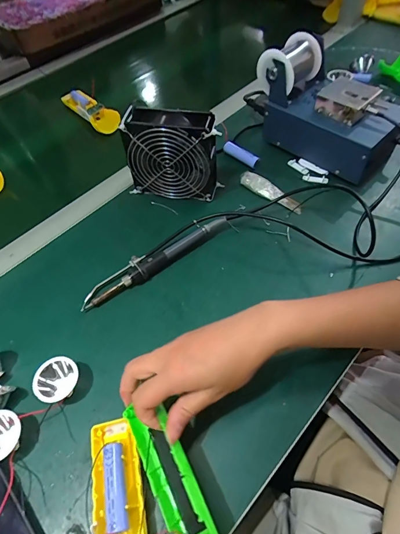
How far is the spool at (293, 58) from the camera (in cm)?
53.3
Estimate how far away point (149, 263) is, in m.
0.442
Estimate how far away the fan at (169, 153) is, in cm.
49.5
